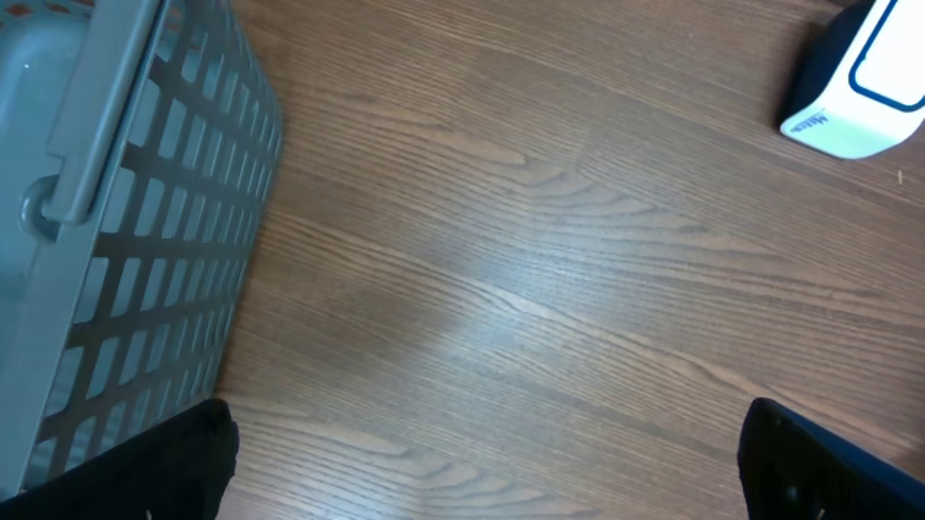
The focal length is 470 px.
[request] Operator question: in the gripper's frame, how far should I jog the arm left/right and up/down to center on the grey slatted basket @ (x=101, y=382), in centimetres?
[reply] It's 15.8 centimetres to the left and 6.4 centimetres down in the gripper's frame.
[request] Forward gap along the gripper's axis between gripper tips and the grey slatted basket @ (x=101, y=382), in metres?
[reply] That'd be 0.087 metres.
